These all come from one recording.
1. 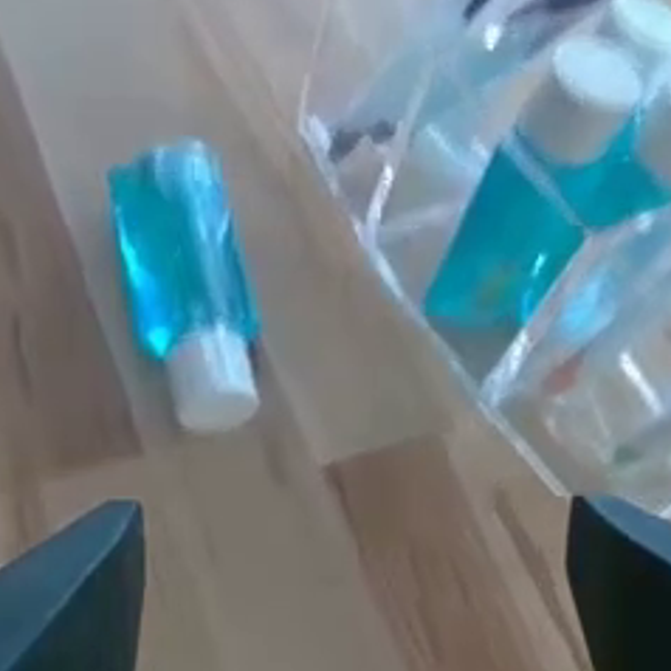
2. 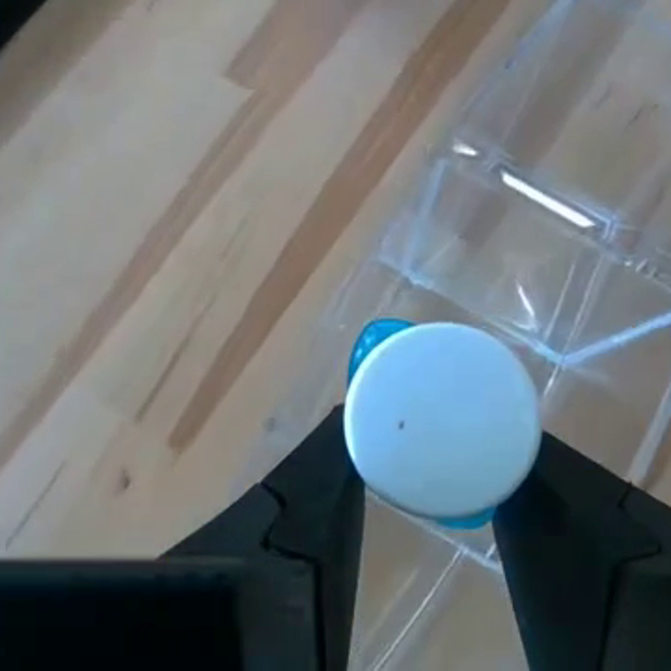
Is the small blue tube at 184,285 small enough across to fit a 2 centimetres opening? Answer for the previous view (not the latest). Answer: nope
